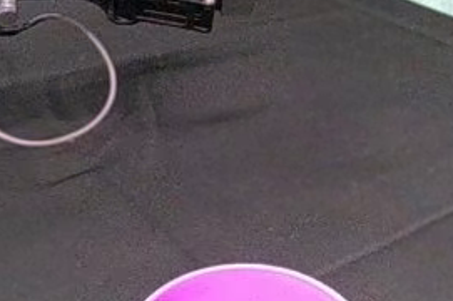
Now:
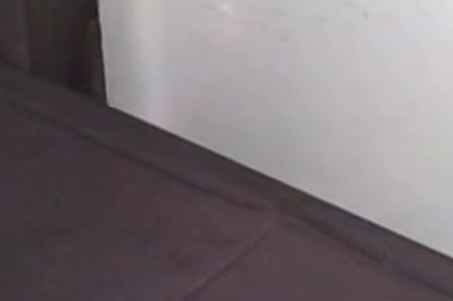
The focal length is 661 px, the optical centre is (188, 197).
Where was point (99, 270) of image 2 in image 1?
[440, 133]
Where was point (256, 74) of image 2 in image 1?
out of view
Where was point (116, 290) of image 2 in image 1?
out of view
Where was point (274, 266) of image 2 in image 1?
out of view
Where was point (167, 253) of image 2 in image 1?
out of view
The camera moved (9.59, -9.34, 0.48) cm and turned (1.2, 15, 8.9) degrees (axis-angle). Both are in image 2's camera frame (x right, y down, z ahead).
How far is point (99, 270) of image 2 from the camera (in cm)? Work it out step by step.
Same point in image 1: (440, 133)
Lens distortion: small
Without the rotation = (440, 133) rotated by (-1.2, -15, -8.9) degrees = (245, 127)
Disparity in x = 245 - 99 = 146 px
Pixels from centre = 245 - 188 = 57 px
Depth = (focal length × move right - pixels from centre × move ahead) / disparity = (661 × 9.59 - 57 × 0.48) / 146 = (6338.99 - 27.36) / 146 = 6311.63 / 146 = 43.2 cm
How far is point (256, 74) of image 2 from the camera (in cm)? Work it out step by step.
Same point in image 1: out of view, so can't triangulate
Depth ≈ 82.9 cm
